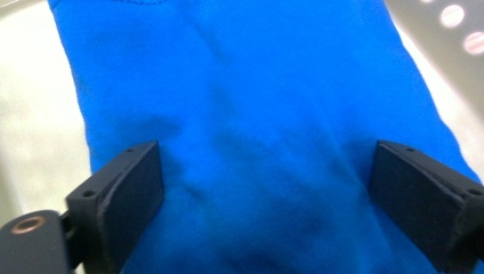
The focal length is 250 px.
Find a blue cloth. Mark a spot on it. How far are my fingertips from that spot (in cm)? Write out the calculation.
Where the fingertips would meet: at (263, 153), depth ≈ 11.4 cm
Blue cloth: at (267, 86), depth ≈ 8.4 cm
Forward = object depth − fingertip depth = 8.4 − 11.4 = -3.0 cm
Right of the fingertips ≈ -0.1 cm
Down from the fingertips ≈ -2.5 cm
Distance = √(forward² + right² + down²) = √((-3.0)² + (-0.1)² + (-2.5)²) = 3.9 cm
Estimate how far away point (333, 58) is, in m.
0.09
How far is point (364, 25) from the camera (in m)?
0.09
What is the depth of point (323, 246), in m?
0.08
